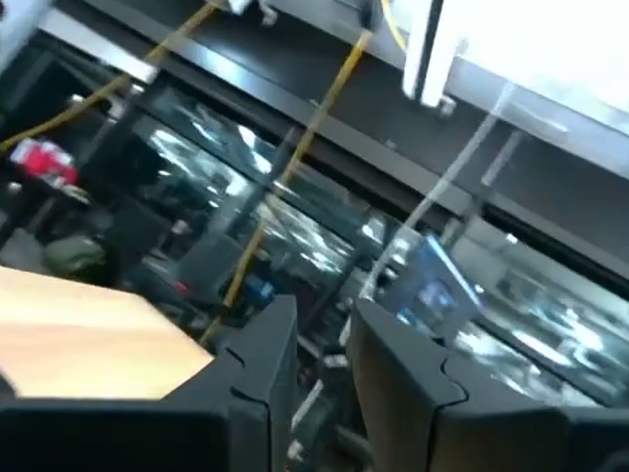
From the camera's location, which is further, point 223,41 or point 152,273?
point 223,41

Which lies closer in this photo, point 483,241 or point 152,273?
point 152,273

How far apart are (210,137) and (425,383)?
3.077 meters

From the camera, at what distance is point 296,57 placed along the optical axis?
3.019 meters

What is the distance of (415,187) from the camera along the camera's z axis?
2.828 metres

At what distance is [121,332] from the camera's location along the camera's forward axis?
0.426 metres

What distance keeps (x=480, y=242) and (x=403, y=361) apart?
112.57 inches

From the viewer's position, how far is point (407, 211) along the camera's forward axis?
2.849m

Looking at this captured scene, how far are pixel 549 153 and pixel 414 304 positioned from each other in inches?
79.92

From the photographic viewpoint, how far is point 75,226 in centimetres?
243.5

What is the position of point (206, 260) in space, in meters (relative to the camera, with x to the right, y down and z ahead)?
(-0.631, 0.140, 2.483)

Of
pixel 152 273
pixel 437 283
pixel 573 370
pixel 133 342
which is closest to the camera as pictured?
pixel 133 342

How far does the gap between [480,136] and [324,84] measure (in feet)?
3.511

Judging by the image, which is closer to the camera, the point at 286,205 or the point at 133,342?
the point at 133,342

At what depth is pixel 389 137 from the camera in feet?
9.547

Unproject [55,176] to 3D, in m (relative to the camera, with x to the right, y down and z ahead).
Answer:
(-1.243, -0.284, 1.985)

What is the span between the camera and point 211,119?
117.89 inches

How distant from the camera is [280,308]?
9.5 cm

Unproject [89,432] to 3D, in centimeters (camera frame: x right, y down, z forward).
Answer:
(-1.9, 1.6, 3.4)

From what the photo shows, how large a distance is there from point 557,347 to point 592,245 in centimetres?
62.8

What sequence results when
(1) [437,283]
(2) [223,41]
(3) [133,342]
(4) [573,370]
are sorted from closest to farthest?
1. (3) [133,342]
2. (1) [437,283]
3. (4) [573,370]
4. (2) [223,41]

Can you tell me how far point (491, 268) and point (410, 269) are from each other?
5.623 feet

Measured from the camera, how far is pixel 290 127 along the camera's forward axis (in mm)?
2970
